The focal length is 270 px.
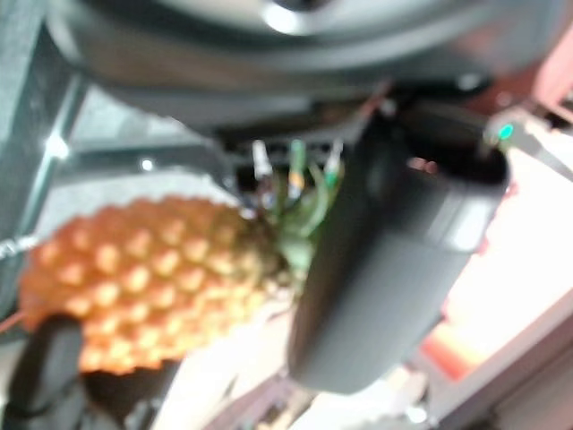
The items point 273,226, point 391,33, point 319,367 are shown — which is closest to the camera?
point 391,33

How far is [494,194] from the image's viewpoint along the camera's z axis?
49 mm

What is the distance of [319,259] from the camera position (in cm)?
8.9

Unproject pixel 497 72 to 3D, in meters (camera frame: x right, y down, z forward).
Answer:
(0.033, -0.026, 0.045)

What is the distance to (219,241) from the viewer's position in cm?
16.7

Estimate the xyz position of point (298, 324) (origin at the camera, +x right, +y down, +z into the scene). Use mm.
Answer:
(0, 37, 103)

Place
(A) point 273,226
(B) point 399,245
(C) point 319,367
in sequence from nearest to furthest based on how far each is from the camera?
(B) point 399,245
(C) point 319,367
(A) point 273,226

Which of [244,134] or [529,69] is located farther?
[244,134]

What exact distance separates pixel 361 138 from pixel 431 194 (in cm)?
2.3

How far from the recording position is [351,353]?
0.310ft

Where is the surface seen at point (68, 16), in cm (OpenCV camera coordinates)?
(-3.3, -3.0, 3.8)

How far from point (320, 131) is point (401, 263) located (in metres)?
0.039

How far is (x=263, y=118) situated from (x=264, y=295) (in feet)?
0.449

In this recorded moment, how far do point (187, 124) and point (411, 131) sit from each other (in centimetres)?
5.2

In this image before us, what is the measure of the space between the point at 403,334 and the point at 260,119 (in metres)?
0.074

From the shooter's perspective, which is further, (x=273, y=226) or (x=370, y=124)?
(x=273, y=226)

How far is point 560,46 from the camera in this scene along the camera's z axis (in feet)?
0.127

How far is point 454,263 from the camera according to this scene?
0.203ft

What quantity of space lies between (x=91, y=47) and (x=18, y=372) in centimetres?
17.4

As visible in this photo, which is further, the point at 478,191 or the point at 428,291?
the point at 428,291

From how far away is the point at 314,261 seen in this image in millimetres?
92

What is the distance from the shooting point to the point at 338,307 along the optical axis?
0.085 meters

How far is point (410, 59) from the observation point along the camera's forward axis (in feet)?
0.152
